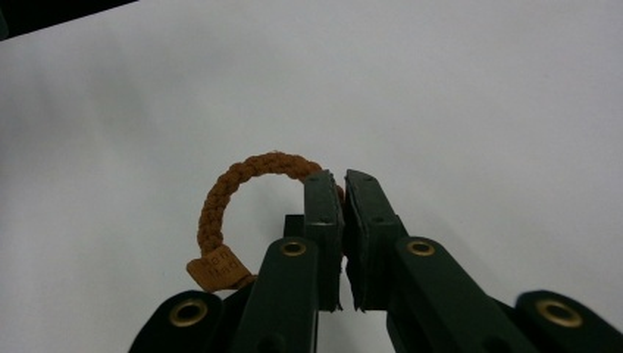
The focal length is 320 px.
measured depth of point x=56, y=84 (cm): 21
est. distance point x=400, y=62 to the small leather tag located at x=218, y=269 (cm): 18
range point x=56, y=84 to point x=492, y=171 (cm): 27
